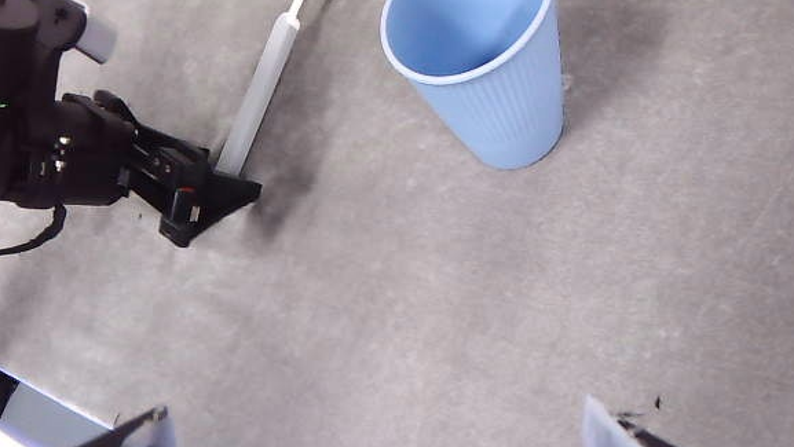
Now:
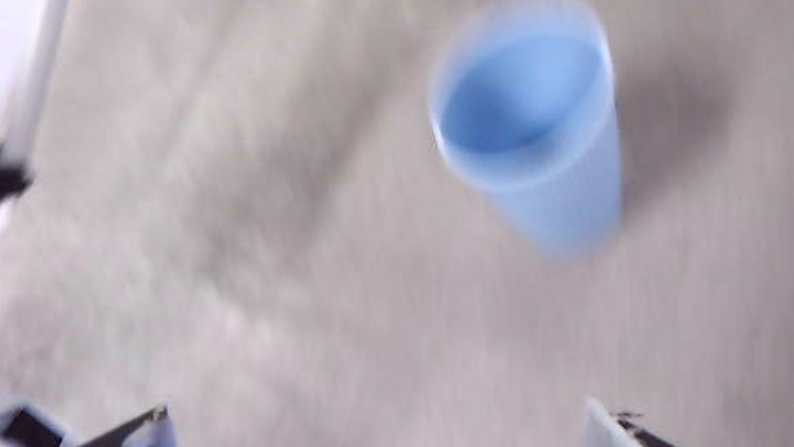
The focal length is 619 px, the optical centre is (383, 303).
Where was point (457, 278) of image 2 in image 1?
[406, 198]
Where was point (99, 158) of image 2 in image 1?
hidden
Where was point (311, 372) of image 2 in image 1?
[264, 296]
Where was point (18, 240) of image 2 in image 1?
out of view
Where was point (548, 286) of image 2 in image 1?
[494, 201]
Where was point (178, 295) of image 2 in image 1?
[122, 229]
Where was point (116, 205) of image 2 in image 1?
hidden
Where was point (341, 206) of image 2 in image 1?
[288, 133]
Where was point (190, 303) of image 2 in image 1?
[135, 236]
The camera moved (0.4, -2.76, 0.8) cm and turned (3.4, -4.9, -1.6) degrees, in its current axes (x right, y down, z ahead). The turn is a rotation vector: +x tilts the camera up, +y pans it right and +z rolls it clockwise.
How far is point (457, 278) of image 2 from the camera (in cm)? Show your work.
Same point in image 1: (406, 198)
Lens distortion: small
Corrected for the turn = (406, 198) rotated by (-3.4, 4.9, 1.6) degrees = (461, 236)
Parallax in y = 236 - 278 = -42 px
Pixels from centre = 236 - 303 = -67 px
Depth = (focal length * move down - pixels from centre * move ahead) / parallax = (619 * (-2.76) - (-67) * 0.8) / (-42) = (-1708.44 - (-53.6)) / (-42) = -1654.84 / (-42) = 39.4 cm
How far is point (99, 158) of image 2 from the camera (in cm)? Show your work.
Same point in image 1: hidden, so can't triangulate
Depth by eye: about 65.0 cm
